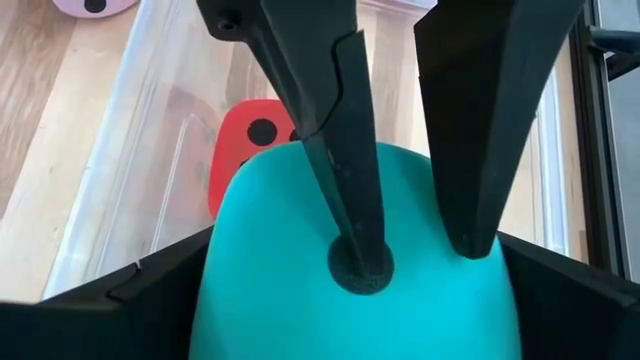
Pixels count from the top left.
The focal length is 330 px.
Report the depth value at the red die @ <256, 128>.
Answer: 19.9 cm
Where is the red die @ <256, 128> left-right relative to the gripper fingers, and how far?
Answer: Left by 5.0 cm
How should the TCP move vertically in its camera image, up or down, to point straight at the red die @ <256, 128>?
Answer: Up
